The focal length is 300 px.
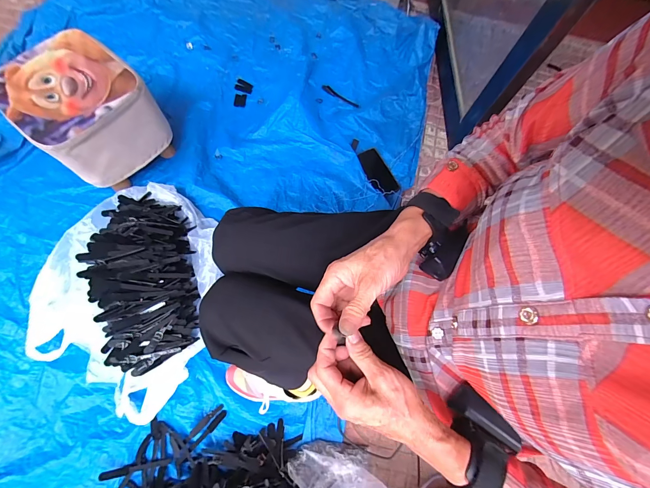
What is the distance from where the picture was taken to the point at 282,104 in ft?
3.12

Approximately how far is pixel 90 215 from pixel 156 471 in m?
0.65

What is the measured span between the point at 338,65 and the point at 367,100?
18.2 centimetres

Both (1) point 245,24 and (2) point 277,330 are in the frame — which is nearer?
(2) point 277,330

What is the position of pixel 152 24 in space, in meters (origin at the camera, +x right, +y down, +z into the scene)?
(-0.588, -0.748, 1.016)

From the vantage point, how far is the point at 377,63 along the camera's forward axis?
1.07 m

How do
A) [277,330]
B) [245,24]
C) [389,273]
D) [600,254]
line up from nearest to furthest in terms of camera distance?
[600,254] < [389,273] < [277,330] < [245,24]

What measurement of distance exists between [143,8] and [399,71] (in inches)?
35.71

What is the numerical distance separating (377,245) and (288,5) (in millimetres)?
1204

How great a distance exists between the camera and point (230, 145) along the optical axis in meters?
0.93

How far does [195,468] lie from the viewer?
0.68 meters

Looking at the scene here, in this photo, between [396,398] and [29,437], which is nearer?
[396,398]

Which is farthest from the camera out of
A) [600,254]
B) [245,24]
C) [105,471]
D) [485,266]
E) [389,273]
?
[245,24]

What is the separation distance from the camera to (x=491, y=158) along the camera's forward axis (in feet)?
1.10

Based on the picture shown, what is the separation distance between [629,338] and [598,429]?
0.05 m

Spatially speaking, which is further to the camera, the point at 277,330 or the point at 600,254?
the point at 277,330

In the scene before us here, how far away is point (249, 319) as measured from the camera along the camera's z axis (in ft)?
1.27

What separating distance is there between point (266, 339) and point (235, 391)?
0.42 m

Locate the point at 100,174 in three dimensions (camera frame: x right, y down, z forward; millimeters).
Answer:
(-558, -172, 739)

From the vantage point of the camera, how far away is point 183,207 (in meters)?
0.79

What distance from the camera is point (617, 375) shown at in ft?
0.54

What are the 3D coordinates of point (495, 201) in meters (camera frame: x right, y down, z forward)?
(0.148, -0.037, 0.258)

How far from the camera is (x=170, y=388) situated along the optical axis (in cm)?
69.8
